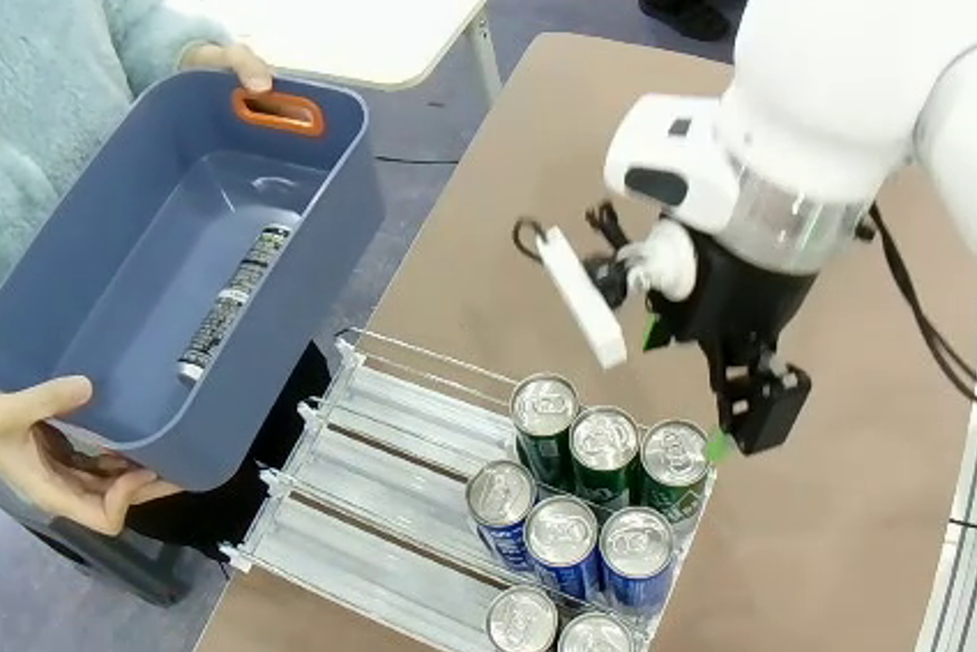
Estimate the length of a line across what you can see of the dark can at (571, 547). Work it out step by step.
Physical size ≈ 4.6 cm
Endpoints: (529, 551), (595, 546)
Apparent size = sqrt((595 - 529)^2 + (551 - 546)^2) = 66 px
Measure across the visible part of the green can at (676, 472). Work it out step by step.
Physical size ≈ 4.8 cm
Endpoints: (642, 471), (709, 474)
Apparent size = sqrt((709 - 642)^2 + (474 - 471)^2) = 67 px
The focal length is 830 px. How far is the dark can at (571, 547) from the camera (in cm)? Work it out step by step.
Distance = focal length * physical size / apparent size = 830 * 4.6 / 66 = 57.8 cm
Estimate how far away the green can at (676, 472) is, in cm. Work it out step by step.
Distance = focal length * physical size / apparent size = 830 * 4.8 / 67 = 59.5 cm
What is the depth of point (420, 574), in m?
0.720
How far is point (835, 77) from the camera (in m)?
0.282
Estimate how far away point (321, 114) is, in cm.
56.2
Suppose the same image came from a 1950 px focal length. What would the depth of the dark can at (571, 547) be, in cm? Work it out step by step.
Distance = focal length * physical size / apparent size = 1950 * 4.6 / 66 = 135.9 cm
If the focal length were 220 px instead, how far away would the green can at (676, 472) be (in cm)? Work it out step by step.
Distance = focal length * physical size / apparent size = 220 * 4.8 / 67 = 15.8 cm
